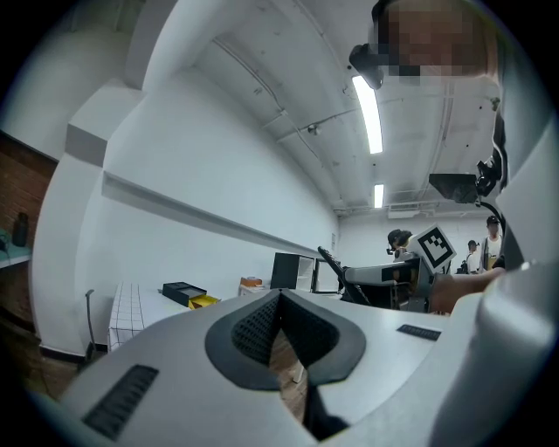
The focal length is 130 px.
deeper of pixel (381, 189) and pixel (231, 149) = pixel (381, 189)
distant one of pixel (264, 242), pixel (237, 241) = pixel (264, 242)
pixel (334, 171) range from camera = 2.91 meters
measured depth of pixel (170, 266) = 0.96 meters
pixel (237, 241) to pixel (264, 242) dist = 0.47 meters
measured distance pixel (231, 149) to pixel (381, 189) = 3.05 meters
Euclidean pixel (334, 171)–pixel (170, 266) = 3.42 meters
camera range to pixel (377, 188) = 2.47 meters
